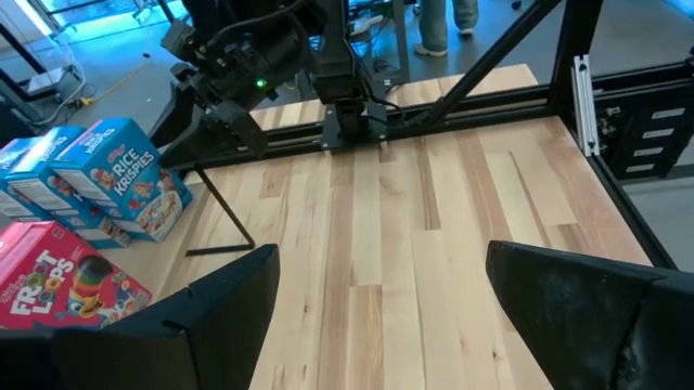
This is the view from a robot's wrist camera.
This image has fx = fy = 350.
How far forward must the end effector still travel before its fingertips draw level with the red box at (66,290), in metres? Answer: About 0.131 metres
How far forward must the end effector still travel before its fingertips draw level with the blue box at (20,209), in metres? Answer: About 0.225 metres
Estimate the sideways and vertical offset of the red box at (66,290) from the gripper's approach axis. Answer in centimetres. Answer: 23.1 centimetres left / 10.4 centimetres down
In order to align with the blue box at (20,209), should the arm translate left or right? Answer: Left
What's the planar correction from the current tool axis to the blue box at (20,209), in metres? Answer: 0.342 metres left / 0.074 metres down
